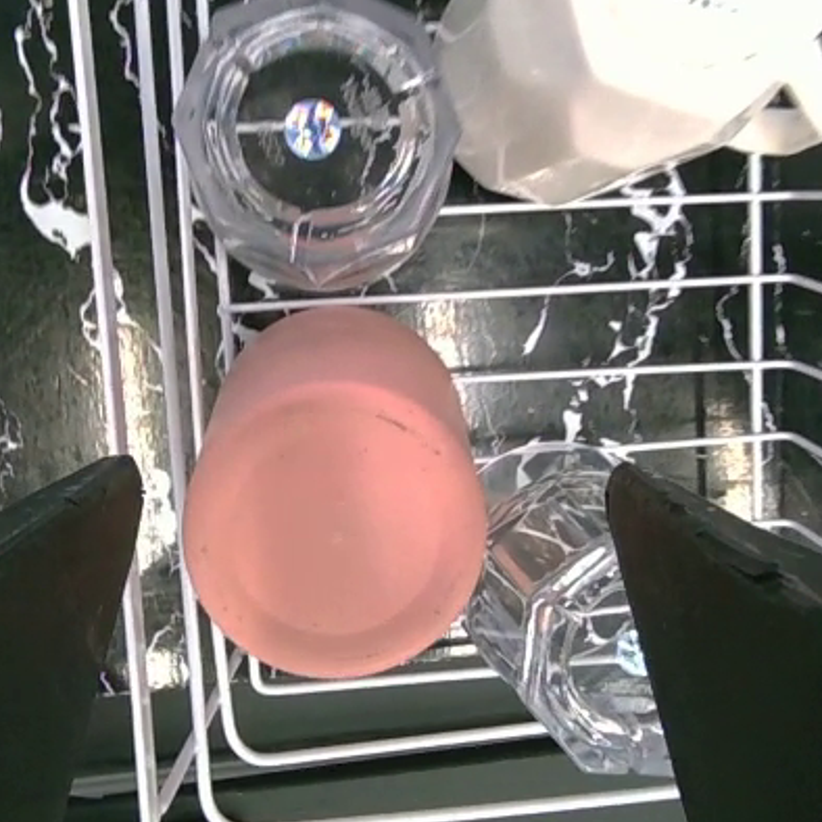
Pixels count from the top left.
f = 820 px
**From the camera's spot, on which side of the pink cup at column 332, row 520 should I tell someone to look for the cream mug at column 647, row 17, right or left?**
right

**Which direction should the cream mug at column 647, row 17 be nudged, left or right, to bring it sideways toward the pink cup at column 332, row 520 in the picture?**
left

